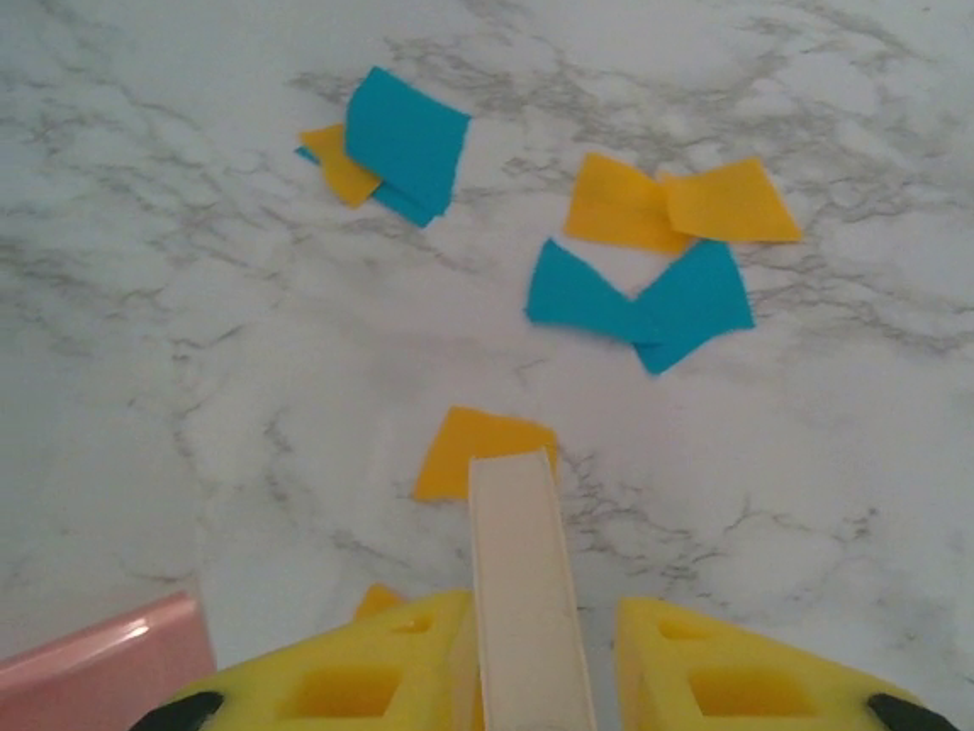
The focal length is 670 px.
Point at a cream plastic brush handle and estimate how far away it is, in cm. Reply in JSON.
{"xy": [537, 694], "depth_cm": 7.8}
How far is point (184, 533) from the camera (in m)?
0.24
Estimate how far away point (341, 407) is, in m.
0.27
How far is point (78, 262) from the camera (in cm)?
28.2
